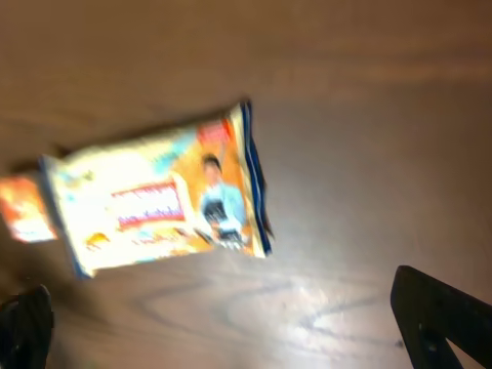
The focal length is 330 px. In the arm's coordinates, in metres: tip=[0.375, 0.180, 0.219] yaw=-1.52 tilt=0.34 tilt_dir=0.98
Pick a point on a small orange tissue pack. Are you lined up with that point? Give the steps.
Small orange tissue pack: at (21, 208)
Where the gripper would land: (280, 168)
Gap right in the image: about -0.274 m
Gap up in the image: about -0.055 m
Image right, in the arm's axes = (cos(yaw), sin(yaw)) = (cos(-1.52), sin(-1.52)) = (0.051, -0.999)
Image up, in the arm's axes = (-sin(yaw), cos(yaw)) = (0.999, 0.051)
Move = gap right * image right + gap up * image up = -0.274 * (0.051, -0.999) + (-0.055) * (0.999, 0.051) = (-0.069, 0.271) m
Goal = tip + move = (0.375, 0.180) + (-0.069, 0.271) = (0.306, 0.451) m
Length of the move = sqrt((-0.069)^2 + 0.271^2) = 0.280 m
Lined up (within 0.02 m)? 0.280 >= 0.02, so no
